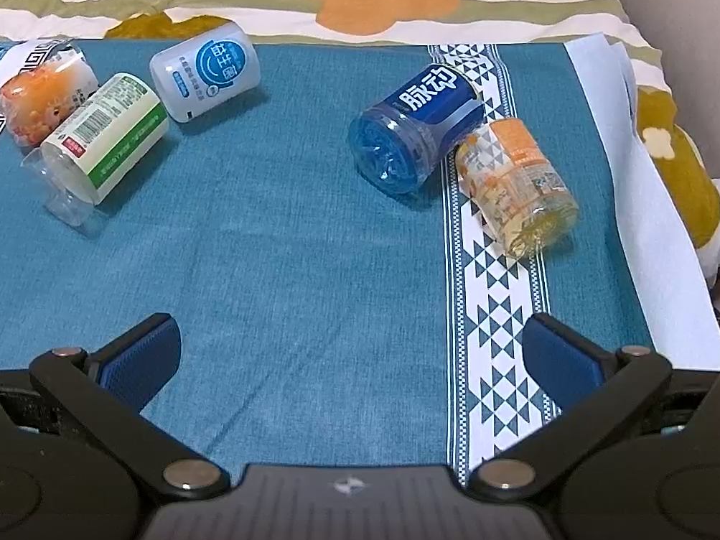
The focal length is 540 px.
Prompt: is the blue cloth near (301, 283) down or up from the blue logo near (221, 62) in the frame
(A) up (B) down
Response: (B) down

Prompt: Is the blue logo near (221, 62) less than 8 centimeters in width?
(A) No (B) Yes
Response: (B) Yes

